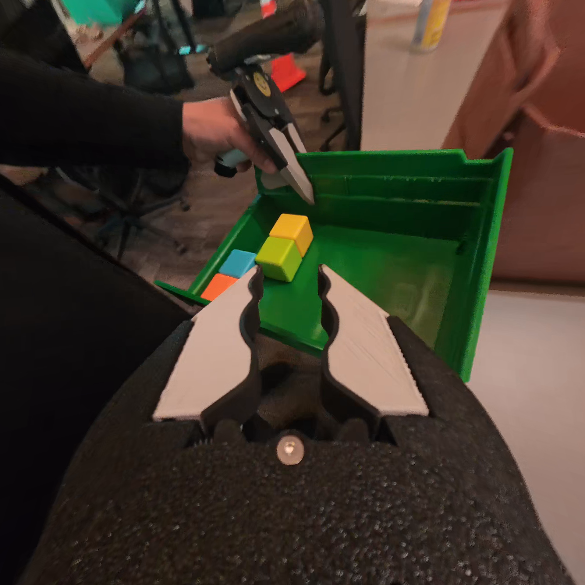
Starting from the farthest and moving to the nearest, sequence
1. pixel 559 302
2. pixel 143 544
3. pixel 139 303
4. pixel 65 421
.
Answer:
pixel 559 302 > pixel 139 303 > pixel 65 421 > pixel 143 544

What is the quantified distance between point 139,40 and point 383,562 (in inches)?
117.68

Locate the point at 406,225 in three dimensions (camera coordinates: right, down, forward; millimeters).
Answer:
(139, -82, 298)

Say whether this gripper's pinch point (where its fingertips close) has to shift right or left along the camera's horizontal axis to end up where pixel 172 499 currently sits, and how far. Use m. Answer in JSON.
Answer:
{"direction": "left", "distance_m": 0.021}

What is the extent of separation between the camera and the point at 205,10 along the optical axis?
3.480 m

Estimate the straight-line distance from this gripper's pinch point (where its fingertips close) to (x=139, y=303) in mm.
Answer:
215

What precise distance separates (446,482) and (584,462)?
1.475ft

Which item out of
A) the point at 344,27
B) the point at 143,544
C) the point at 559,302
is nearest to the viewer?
the point at 143,544

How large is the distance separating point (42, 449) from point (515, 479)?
0.244 meters

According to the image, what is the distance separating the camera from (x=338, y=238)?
13.58 inches

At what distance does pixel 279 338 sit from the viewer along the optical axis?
0.752 feet

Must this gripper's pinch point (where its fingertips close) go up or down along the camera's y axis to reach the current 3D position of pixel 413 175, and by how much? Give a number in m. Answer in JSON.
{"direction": "up", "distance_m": 0.108}

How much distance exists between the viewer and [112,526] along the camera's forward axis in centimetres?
4.1

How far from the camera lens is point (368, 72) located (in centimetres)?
83.5

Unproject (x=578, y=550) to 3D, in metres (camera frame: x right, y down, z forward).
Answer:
(0.315, 0.285, 0.271)

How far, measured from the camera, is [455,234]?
0.275m

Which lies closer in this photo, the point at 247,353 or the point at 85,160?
the point at 247,353

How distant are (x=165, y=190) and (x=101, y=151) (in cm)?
177.9

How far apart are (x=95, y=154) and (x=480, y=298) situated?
41.4cm

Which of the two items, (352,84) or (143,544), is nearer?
(143,544)

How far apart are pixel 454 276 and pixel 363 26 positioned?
136.5 centimetres

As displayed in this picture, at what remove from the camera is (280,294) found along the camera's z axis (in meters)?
0.325

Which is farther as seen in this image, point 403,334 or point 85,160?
point 85,160

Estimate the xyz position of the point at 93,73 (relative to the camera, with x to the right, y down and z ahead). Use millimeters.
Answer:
(-2534, -2798, 3133)

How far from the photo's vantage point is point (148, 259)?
1.632 metres

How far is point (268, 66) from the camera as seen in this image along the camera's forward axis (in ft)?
8.510

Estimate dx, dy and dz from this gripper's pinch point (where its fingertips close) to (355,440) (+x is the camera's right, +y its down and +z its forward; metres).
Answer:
(0.015, 0.048, -0.096)
